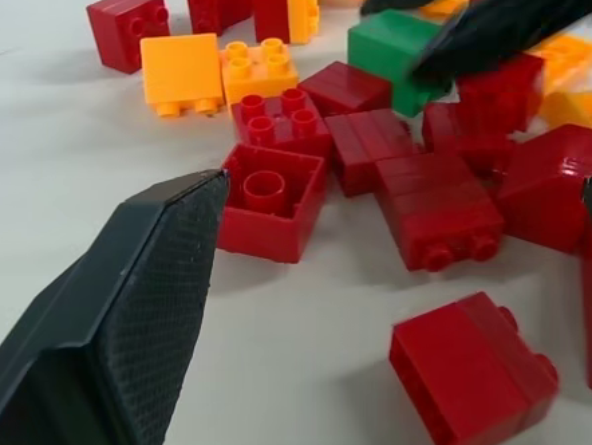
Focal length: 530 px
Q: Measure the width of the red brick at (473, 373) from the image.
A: Somewhere near 3.4 cm.
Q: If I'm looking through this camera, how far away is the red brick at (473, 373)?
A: I'd estimate 13.4 cm.
